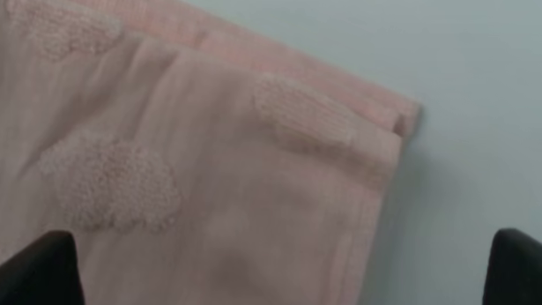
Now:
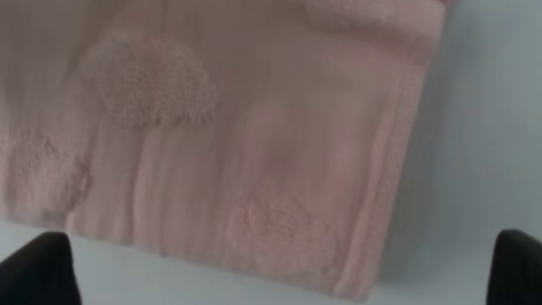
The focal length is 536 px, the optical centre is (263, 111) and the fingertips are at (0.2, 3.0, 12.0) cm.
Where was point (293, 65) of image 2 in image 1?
[258, 179]
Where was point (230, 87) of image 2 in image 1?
[193, 194]
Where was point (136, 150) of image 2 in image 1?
[82, 252]
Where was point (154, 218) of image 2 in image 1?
out of view
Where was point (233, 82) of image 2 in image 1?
[197, 189]
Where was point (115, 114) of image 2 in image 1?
[67, 211]
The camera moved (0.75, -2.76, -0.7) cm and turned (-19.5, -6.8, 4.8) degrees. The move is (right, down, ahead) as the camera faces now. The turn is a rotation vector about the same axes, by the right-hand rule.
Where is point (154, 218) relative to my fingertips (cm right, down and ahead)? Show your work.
Same point in image 1: out of view, so can't triangulate
Depth by eye ~ 19.4 cm
Right of the camera = (x - centre x) * depth / focal length = (154 - 263) * 19.4 / 536 = -3.9 cm
Down from the camera = (y - centre y) * depth / focal length = (218 - 111) * 19.4 / 536 = 3.9 cm
Offset = (right, down, depth) - fingertips = (-3.9, 3.9, 19.4) - (0.2, 3.0, 12.0) = (-4.1, 0.9, 7.4) cm
Would the fingertips close on that exact spot? no
